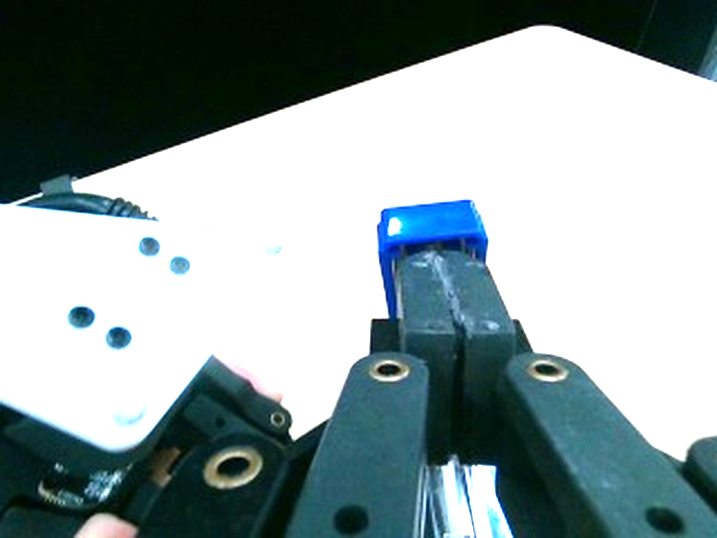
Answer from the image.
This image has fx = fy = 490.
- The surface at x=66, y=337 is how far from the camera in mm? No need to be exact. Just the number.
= 82
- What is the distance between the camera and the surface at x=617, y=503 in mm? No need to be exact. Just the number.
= 46
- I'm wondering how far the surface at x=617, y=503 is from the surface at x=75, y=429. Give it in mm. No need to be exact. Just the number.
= 74
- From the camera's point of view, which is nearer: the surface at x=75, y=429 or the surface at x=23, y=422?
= surface at x=75, y=429
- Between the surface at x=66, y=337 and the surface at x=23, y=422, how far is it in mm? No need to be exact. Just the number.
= 34
